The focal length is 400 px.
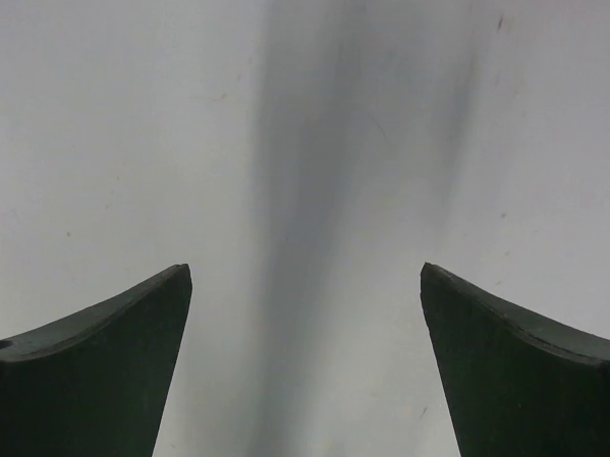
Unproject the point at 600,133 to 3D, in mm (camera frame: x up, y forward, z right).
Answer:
(61, 250, 189)

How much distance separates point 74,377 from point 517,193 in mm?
277

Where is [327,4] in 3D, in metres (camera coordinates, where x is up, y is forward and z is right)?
(0.162, 0.286, 0.016)

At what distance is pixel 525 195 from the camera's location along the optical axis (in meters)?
0.269

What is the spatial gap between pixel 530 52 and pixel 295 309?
0.251 metres

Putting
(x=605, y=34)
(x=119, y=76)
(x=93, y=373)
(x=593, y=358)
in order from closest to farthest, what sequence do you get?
(x=593, y=358), (x=93, y=373), (x=605, y=34), (x=119, y=76)

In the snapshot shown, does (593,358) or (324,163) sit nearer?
(593,358)

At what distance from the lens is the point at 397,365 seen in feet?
1.038

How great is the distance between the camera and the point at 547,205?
266 mm

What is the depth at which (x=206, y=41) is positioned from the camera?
0.318 m

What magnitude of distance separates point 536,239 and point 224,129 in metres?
0.248

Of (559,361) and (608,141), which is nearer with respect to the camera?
(559,361)

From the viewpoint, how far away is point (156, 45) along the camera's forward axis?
1.087ft

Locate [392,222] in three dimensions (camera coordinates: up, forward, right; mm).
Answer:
(5, 299, 66)

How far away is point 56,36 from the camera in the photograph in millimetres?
359

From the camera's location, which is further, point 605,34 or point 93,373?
point 605,34

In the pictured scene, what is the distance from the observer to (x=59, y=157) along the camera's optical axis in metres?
0.381

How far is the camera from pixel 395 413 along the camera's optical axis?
1.062 ft

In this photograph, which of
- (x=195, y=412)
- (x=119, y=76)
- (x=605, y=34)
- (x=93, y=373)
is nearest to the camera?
(x=93, y=373)

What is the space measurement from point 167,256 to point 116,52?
0.605 ft

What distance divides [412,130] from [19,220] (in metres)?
0.399

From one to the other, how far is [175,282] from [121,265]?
0.922 ft

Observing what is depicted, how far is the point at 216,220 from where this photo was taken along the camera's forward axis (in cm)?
34.2
